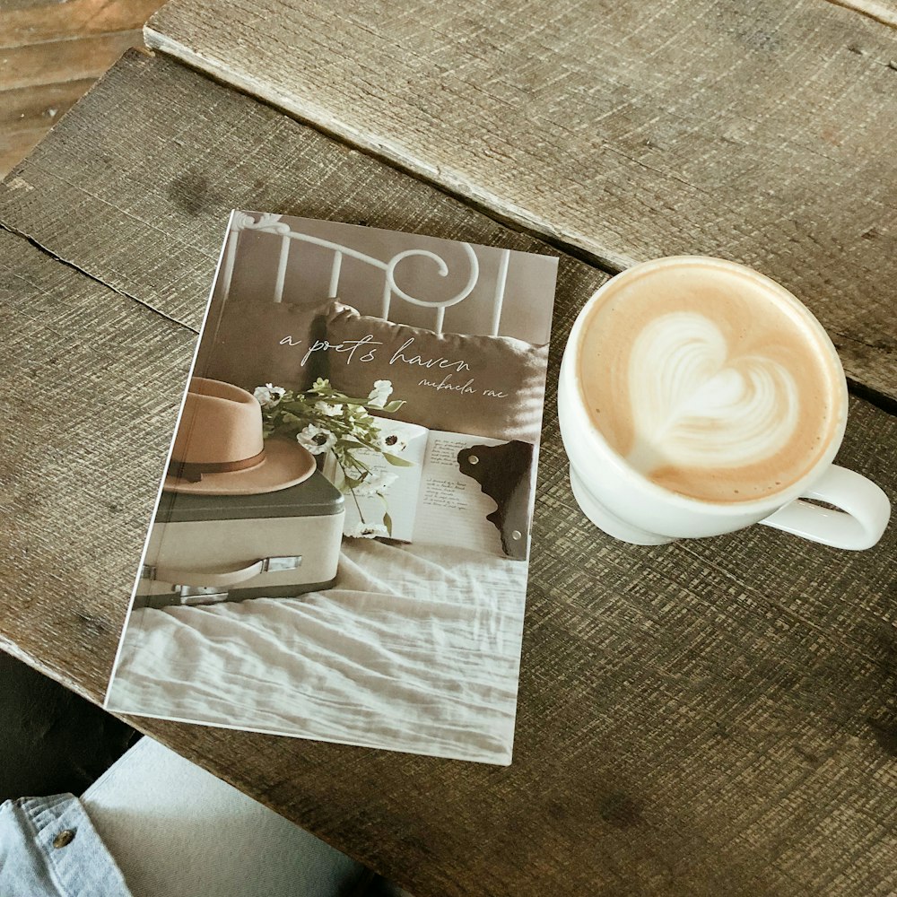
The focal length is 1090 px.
how wide is the white ceramic cup, more than 17 centimeters? Answer: No
